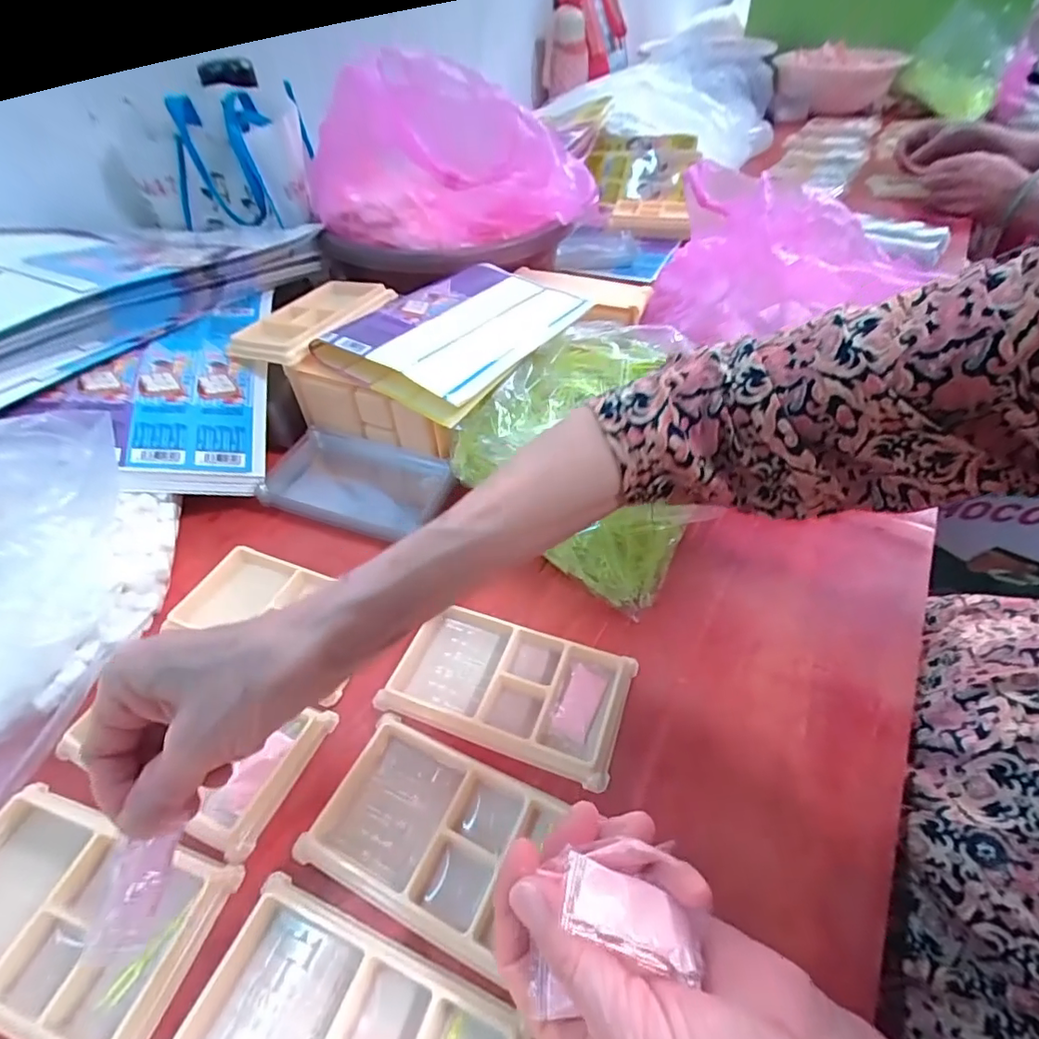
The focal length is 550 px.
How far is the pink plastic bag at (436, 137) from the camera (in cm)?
52.8
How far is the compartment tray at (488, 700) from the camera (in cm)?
32.6
